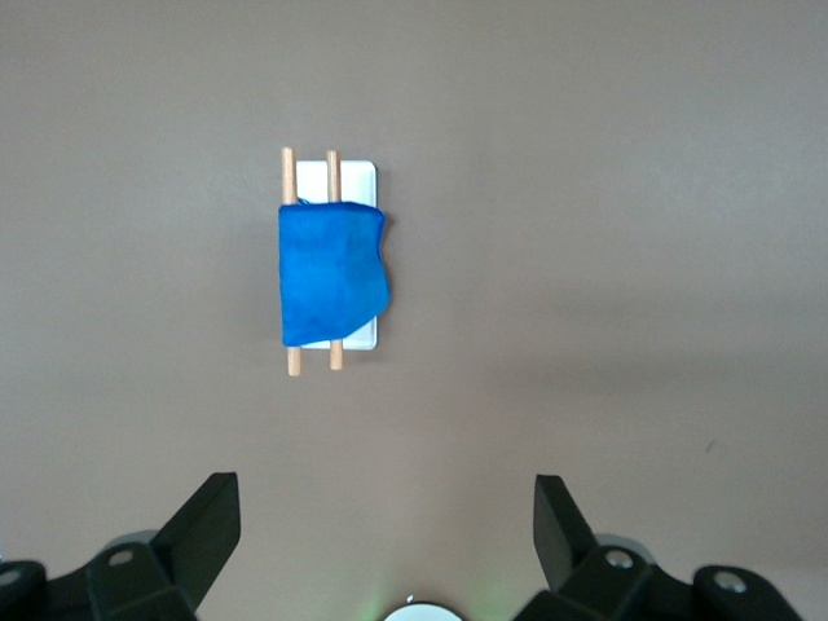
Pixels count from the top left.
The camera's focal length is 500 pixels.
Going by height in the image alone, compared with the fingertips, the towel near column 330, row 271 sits higher.
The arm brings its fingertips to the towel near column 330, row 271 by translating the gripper 8 cm to the left, 8 cm up and 39 cm forward.
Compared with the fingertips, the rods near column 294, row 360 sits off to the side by 13 cm to the left.
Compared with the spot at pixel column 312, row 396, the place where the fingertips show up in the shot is lower.
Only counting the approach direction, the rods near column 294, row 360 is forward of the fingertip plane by 39 cm.
